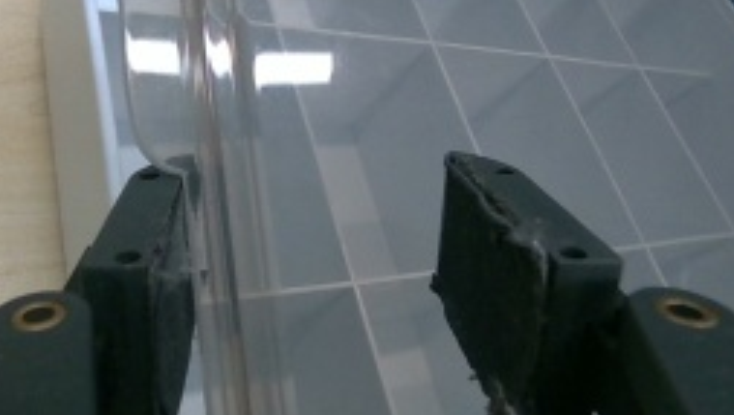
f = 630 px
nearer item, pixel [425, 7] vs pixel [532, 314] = pixel [532, 314]
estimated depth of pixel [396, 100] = 0.252 m
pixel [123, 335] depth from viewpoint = 0.072 m
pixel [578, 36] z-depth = 0.296 m
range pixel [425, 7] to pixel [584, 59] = 0.080 m
